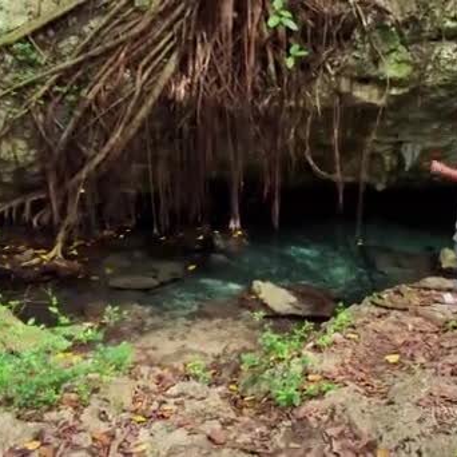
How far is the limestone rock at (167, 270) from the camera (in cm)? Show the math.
Opposite edges: (153, 272), (185, 272)
Actual size ≈ 32.4 cm
Size in the image = 185 − 153 = 32 px
Focal length ≈ 700 px
Depth = focal length × actual size ÷ size in the image = 700 × 32.4 ÷ 32 = 708.8 cm
